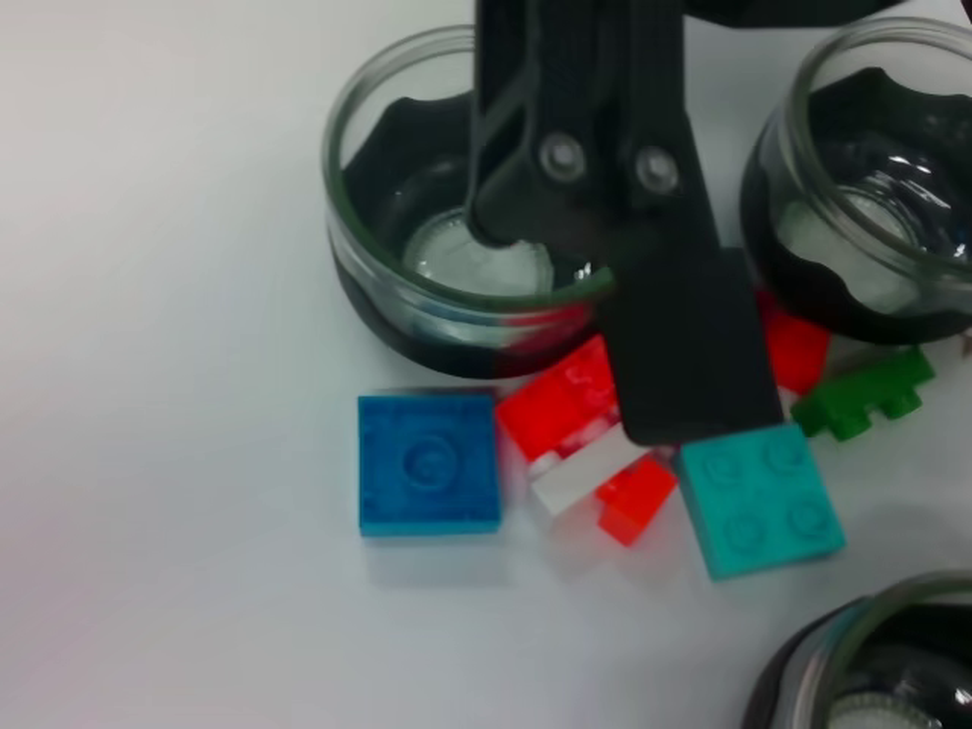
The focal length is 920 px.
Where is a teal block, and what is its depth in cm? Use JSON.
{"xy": [757, 498], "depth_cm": 21.5}
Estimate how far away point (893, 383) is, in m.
0.23
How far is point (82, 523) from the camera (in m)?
0.20
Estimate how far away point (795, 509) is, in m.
0.21
